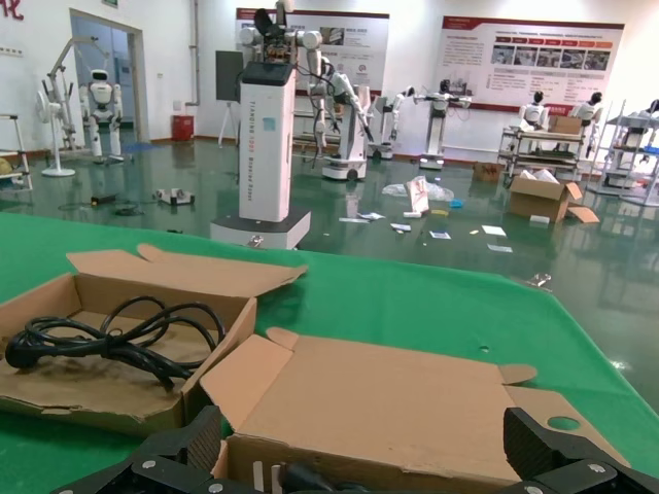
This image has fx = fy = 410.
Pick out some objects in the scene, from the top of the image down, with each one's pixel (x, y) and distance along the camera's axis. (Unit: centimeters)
wall poster board: [355, 44]; 638.7 cm
wall poster board: [499, 63]; 615.1 cm
white humanoid robot: [107, 97]; 515.8 cm
white humanoid robot: [386, 107]; 642.3 cm
white standing fan: [46, 110]; 470.5 cm
white humanoid robot: [533, 115]; 577.6 cm
brown cardboard box: [561, 125]; 557.5 cm
red box: [182, 126]; 655.2 cm
metal cart: [515, 153]; 568.4 cm
white humanoid robot: [432, 159]; 650.6 cm
white humanoid robot: [350, 162]; 531.0 cm
brown cardboard box: [487, 172]; 616.8 cm
metal cart: [21, 178]; 412.8 cm
white plastic bag: [436, 192]; 481.9 cm
brown cardboard box: [528, 198]; 428.0 cm
white humanoid robot: [265, 216]; 265.8 cm
black power cable: [25, 349]; 39.5 cm
brown cardboard box: [90, 390]; 38.8 cm
brown cardboard box: [375, 417]; 33.7 cm

